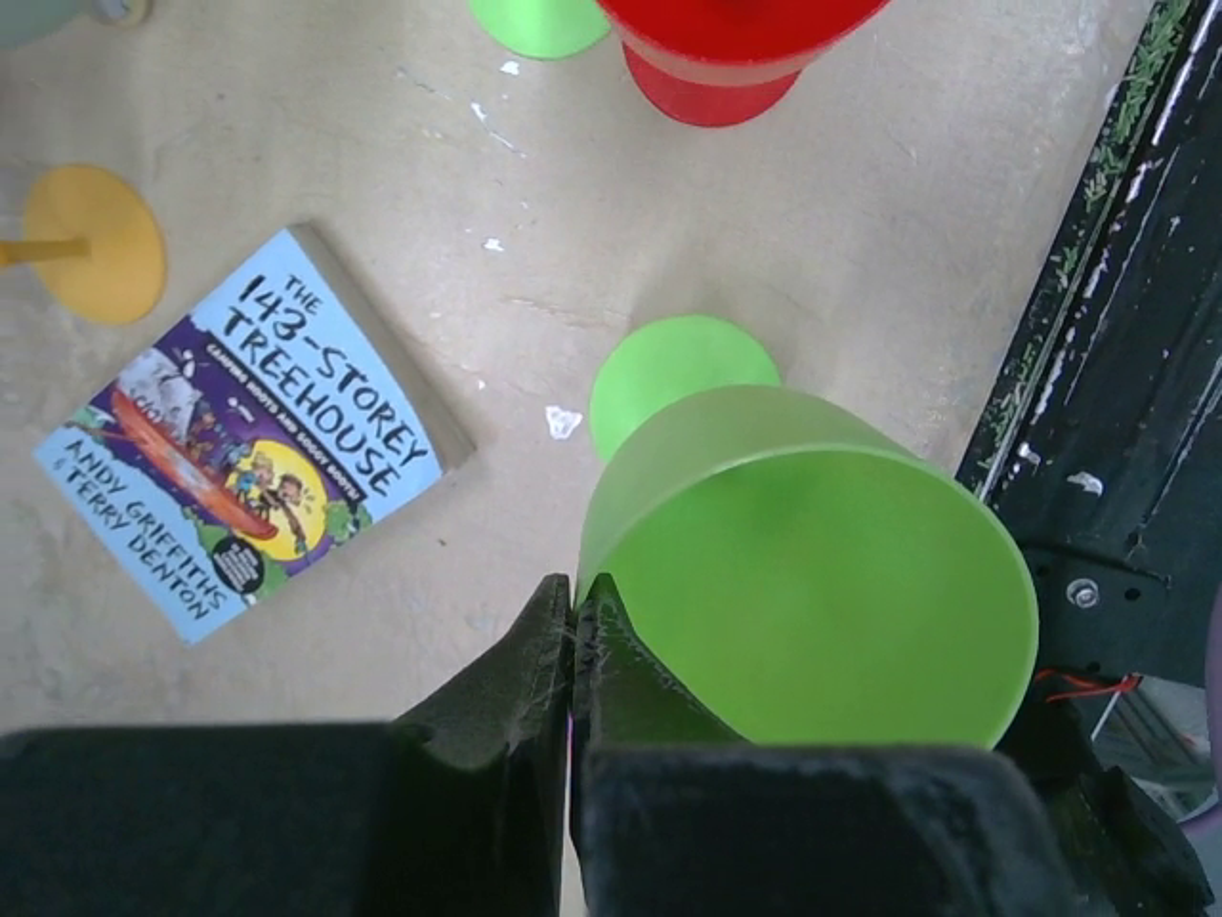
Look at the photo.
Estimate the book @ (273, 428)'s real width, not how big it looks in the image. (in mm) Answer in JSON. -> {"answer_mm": 128}
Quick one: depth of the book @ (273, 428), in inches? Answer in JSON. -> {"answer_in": 14}
